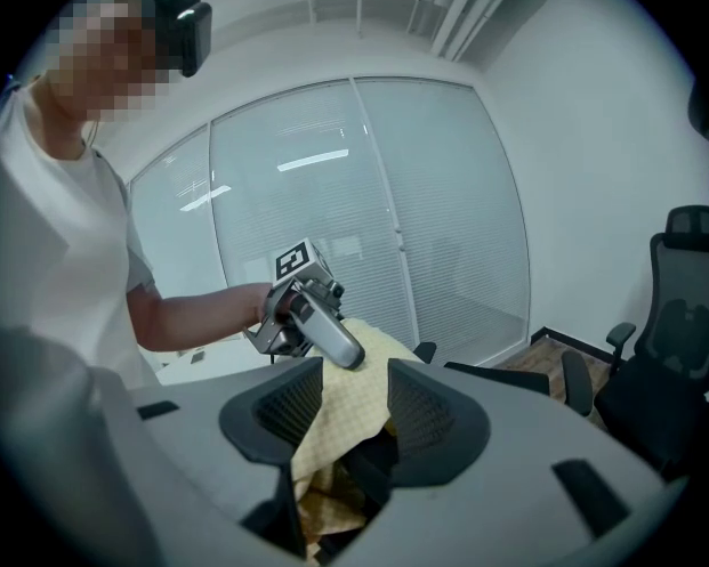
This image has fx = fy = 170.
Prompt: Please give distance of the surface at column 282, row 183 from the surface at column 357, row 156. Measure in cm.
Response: Approximately 47.8 centimeters.

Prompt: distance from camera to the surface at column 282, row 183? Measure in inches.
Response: Roughly 35.6 inches from the viewpoint.

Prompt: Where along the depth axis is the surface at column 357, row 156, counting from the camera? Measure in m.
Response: The surface at column 357, row 156 sits about 0.895 meters away.

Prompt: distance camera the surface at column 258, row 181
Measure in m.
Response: Close to 0.895 meters.

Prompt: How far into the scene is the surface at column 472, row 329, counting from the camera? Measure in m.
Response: Its depth is about 1.067 meters.

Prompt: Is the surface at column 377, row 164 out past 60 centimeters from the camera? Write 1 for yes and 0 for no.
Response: 1

